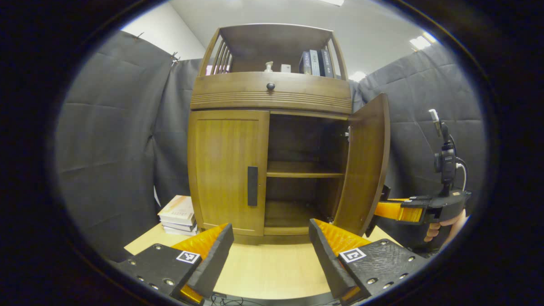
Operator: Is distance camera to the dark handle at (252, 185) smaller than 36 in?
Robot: yes
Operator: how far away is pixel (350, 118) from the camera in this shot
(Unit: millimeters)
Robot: 423 mm
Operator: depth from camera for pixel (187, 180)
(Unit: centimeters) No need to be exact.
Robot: 94 cm
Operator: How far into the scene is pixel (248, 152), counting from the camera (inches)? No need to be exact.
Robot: 18 in
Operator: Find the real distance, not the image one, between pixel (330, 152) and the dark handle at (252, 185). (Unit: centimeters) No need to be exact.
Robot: 40 cm
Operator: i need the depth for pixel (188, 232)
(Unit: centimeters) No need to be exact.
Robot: 52 cm
